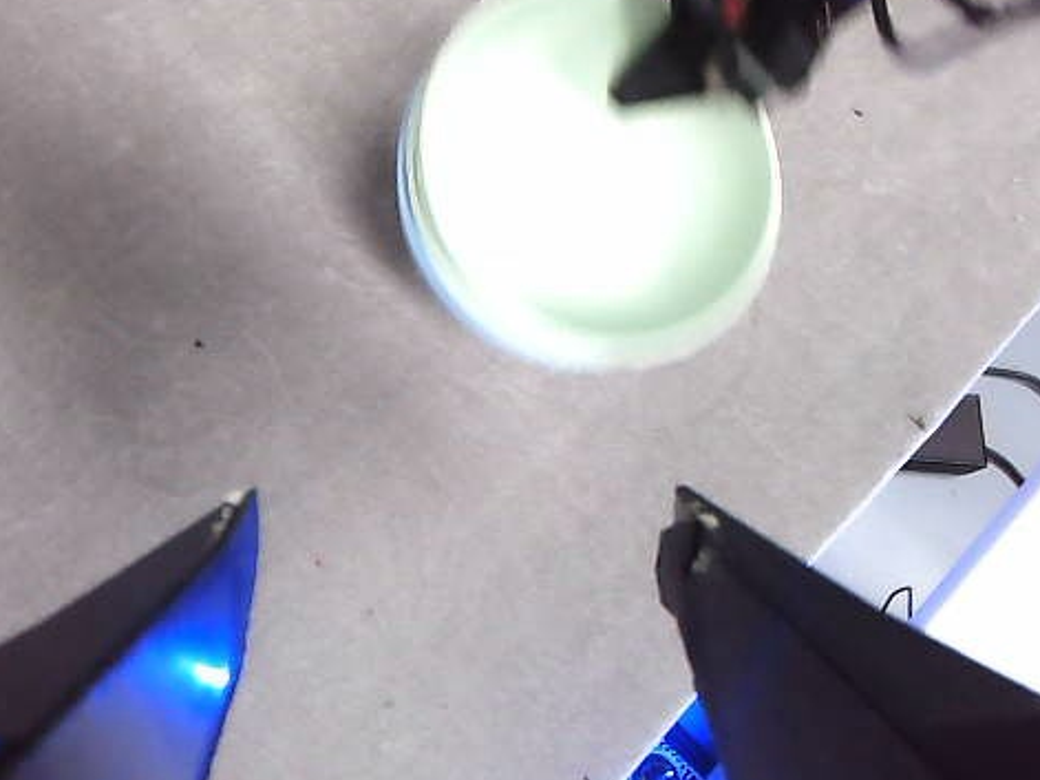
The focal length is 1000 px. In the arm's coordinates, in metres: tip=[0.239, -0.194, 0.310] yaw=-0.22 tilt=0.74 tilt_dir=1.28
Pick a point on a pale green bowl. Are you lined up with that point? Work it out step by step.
Pale green bowl: at (597, 233)
Where the gripper would land if lowered straight down: (423, 663)
Offset right in the picture ≈ 0.070 m
Offset up in the picture ≈ 0.168 m
Picture right, in the arm's axes = (cos(yaw), sin(yaw)) = (cos(-0.22), sin(-0.22)) = (0.976, -0.218)
Picture up, in the arm's axes = (-sin(yaw), cos(yaw)) = (0.218, 0.976)
Move = offset right · picture right + offset up · picture up = 0.070 · (0.976, -0.218) + 0.168 · (0.218, 0.976) = (0.105, 0.149) m
Target = tip + move = (0.239, -0.194) + (0.105, 0.149) = (0.344, -0.045) m
Distance to move = √(0.105² + 0.149²) = 0.182 m
Lined up (within 0.02 m)? 0.182 ≥ 0.02, so no
